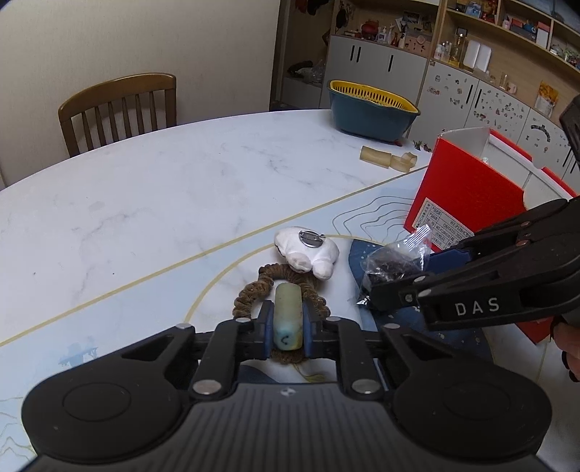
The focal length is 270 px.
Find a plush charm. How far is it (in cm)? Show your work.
Location: (307, 249)
Endpoints: (274, 240), (335, 261)
Apparent size = √((335 − 274)² + (261 − 240)²) = 65 px
Actual size ≈ 5.0 cm
Depth = focal length × actual size / apparent size = 270 × 5.0 / 65 = 20.8 cm
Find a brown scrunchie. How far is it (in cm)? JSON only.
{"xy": [256, 291], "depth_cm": 18.1}
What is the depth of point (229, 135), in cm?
40.2
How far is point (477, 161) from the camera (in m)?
0.183
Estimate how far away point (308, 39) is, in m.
2.420
